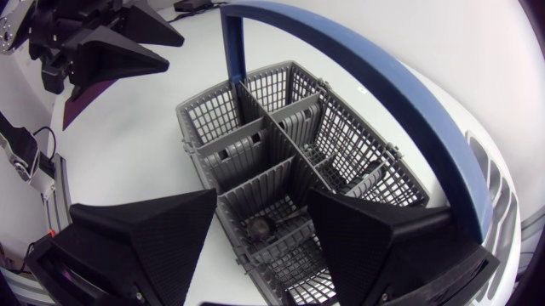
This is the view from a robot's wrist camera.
the spot at pixel <250, 38> z-depth ... 20 in
the spot at pixel <204, 27> z-depth ... 24 in
the spot at pixel <134, 21> z-depth ... 6 in
the spot at pixel <221, 291> z-depth ... 7 in
the spot at pixel <247, 63> z-depth ... 17 in
